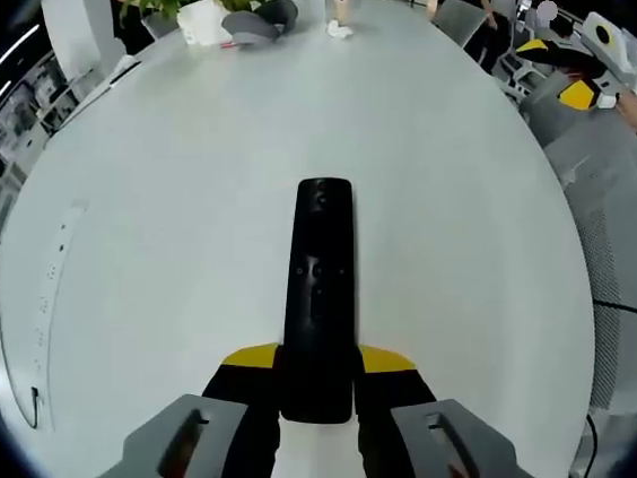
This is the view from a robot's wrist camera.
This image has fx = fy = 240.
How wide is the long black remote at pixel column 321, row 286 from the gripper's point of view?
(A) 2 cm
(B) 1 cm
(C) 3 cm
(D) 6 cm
C
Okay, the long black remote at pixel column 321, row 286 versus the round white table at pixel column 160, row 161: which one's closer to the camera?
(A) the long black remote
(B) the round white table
A
